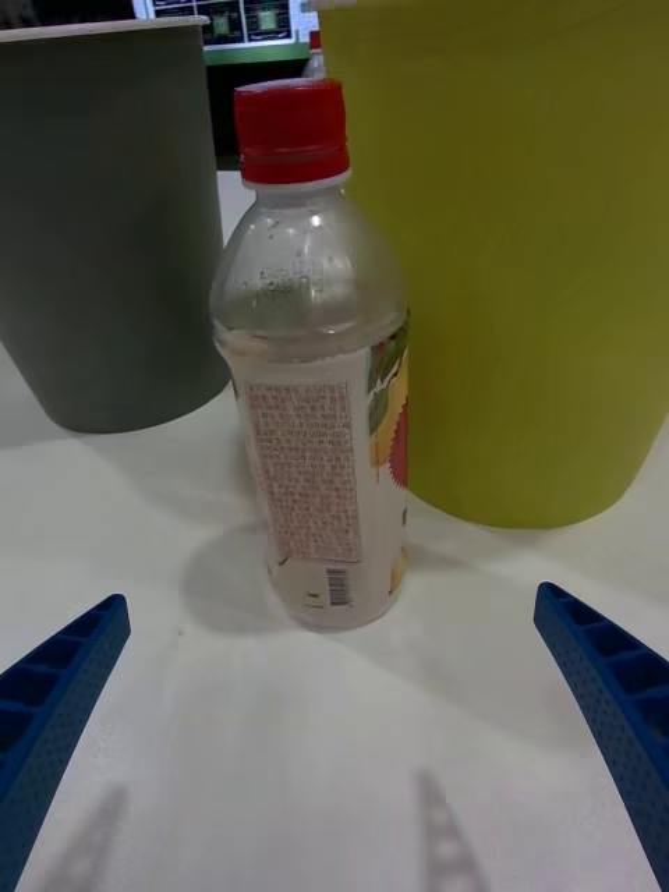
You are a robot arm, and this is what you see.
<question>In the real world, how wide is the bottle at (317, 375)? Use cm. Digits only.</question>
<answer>5.9</answer>
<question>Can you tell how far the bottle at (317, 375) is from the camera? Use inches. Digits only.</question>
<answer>6.5</answer>
